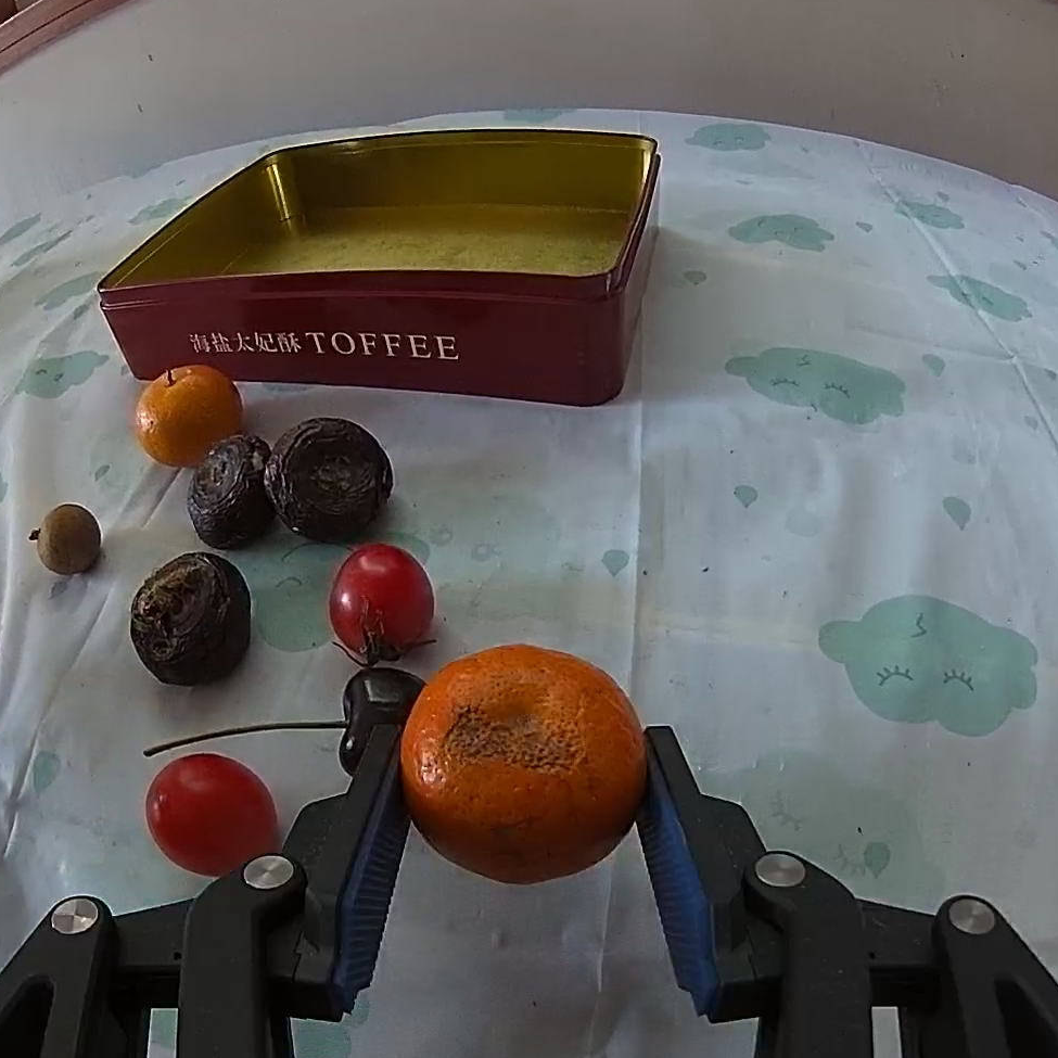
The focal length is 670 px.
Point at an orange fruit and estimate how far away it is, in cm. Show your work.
Pixel: (522, 750)
Endpoints: (402, 763), (645, 763)
Apparent span = 645 - 402 = 243 px
Real span ≈ 3.8 cm
Distance from the camera = focal length × real span / apparent span = 670 × 3.8 / 243 = 10.5 cm
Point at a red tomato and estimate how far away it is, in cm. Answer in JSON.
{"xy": [208, 804], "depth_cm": 12.6}
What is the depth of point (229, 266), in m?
0.327
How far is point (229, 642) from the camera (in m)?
0.168
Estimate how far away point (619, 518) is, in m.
0.198
